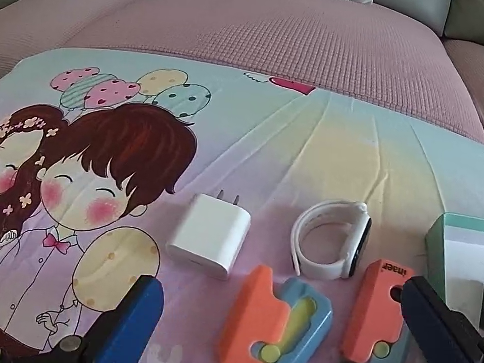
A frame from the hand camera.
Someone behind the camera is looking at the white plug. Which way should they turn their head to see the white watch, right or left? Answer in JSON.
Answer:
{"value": "right"}
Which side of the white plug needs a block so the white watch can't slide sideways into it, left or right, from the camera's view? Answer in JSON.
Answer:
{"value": "right"}
